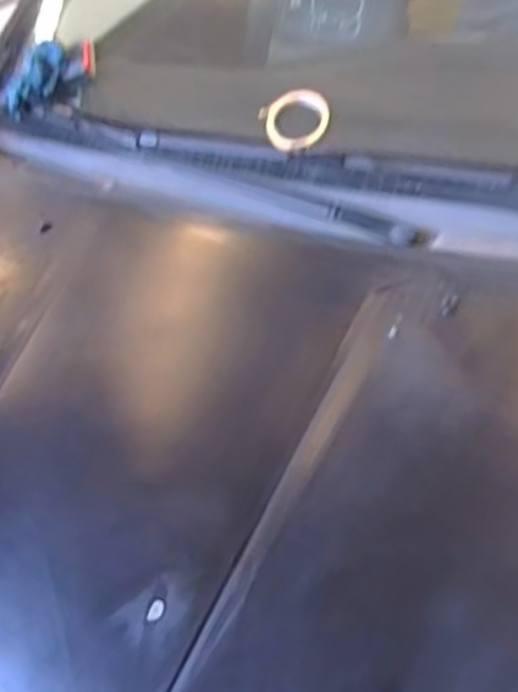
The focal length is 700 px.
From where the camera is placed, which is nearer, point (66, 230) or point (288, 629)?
point (288, 629)

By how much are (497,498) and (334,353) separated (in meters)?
0.228

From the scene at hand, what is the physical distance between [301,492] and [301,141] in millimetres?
621

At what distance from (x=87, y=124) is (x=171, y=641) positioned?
936 millimetres

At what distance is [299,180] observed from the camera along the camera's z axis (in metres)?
1.095

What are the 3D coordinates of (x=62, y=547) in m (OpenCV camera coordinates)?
(-0.193, 0.197, 0.678)

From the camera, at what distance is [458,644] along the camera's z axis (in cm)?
60.4

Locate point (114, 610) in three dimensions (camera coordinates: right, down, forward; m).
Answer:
(-0.132, 0.239, 0.635)

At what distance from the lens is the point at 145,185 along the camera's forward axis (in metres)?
1.135

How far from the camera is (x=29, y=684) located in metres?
0.623

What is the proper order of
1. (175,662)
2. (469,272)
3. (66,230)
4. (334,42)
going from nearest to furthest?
(175,662) → (469,272) → (66,230) → (334,42)

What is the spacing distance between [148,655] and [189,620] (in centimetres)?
4.6

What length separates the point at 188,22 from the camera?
6.877ft

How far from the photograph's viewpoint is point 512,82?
1465 millimetres

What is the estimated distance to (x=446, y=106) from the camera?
155.7 centimetres

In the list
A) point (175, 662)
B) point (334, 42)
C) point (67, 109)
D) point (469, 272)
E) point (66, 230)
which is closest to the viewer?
point (175, 662)

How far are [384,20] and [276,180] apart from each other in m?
1.511

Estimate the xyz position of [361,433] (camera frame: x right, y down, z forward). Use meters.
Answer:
(0.099, 0.086, 0.718)

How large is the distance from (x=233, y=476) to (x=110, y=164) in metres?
0.690

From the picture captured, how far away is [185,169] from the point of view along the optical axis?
1.144 meters

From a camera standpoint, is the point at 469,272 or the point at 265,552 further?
the point at 469,272

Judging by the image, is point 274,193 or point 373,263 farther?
point 274,193

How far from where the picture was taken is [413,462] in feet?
2.249
